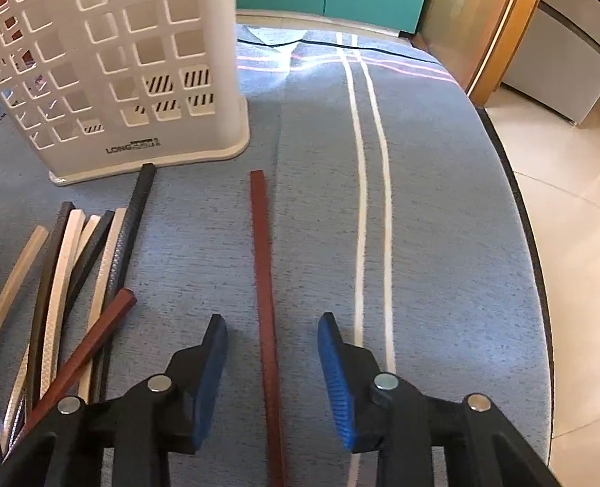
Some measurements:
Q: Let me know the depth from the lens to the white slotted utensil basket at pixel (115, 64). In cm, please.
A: Somewhere near 10.5 cm.
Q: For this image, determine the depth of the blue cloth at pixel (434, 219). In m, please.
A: I'd say 0.152 m.
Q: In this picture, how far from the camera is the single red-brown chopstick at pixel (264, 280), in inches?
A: Approximately 5.2 in.
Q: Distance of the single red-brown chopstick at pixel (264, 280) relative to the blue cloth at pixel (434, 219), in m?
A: ~0.090 m
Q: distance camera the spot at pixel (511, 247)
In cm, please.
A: 14.3 cm from the camera.
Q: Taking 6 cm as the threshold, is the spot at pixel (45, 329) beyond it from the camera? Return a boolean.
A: true
